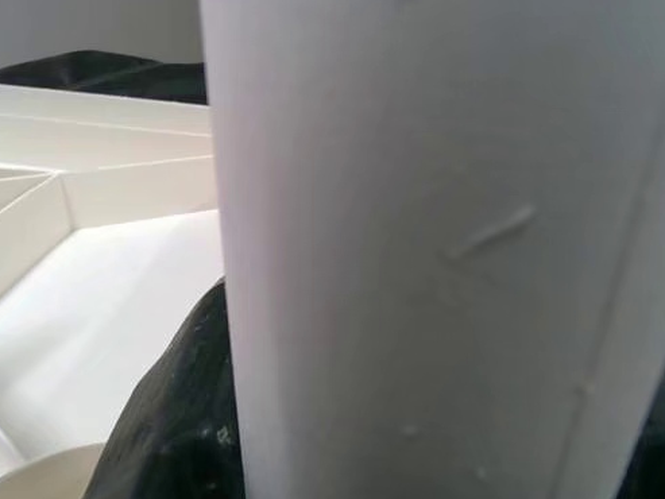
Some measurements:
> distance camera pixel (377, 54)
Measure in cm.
About 4.5 centimeters from the camera.
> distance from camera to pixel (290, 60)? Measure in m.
0.047 meters.
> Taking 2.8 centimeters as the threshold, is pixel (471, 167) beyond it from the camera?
Yes
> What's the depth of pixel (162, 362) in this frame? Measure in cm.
6.9 centimeters, roughly.
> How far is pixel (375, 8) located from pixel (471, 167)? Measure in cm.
I get 1.6 centimeters.
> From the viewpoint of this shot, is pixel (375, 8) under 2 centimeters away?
No
